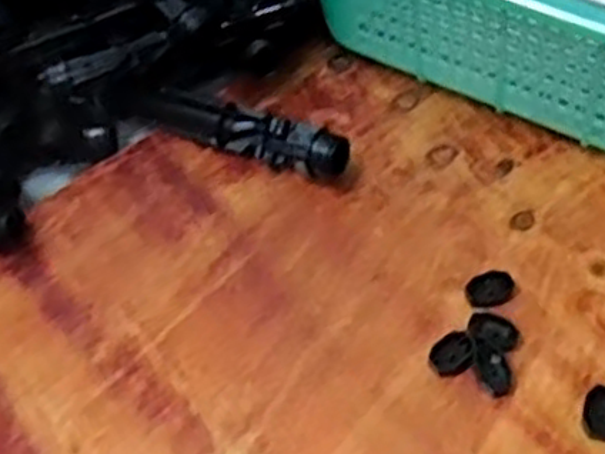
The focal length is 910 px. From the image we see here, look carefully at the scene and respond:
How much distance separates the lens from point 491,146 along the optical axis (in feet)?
1.53

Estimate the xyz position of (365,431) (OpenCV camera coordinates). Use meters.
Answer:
(0.026, 0.085, 0.378)

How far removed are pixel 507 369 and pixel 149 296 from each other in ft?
0.55

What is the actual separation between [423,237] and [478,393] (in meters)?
0.08

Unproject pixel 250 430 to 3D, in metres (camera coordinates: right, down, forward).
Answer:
(-0.022, 0.085, 0.384)

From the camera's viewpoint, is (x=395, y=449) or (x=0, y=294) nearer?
(x=395, y=449)

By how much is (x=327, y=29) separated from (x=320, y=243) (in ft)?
0.44

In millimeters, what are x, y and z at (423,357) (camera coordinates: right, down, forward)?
(53, 57, 396)

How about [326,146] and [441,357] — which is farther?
[326,146]

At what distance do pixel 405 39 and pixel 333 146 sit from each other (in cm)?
7.0

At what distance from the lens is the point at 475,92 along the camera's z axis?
0.46 metres

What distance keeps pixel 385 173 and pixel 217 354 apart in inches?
5.04

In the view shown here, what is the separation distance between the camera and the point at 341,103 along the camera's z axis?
494 millimetres

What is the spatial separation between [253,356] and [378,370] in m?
0.06

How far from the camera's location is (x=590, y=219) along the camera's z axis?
1.425 feet

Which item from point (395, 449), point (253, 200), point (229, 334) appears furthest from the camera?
point (253, 200)

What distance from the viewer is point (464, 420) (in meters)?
0.38

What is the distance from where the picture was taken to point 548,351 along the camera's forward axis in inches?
15.52

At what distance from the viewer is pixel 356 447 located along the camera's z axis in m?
0.38

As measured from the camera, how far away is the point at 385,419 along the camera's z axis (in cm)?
38.1

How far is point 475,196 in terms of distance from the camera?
1.465ft

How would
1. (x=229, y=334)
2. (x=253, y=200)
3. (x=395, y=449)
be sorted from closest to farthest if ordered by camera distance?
(x=395, y=449) < (x=229, y=334) < (x=253, y=200)

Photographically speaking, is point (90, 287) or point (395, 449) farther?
point (90, 287)
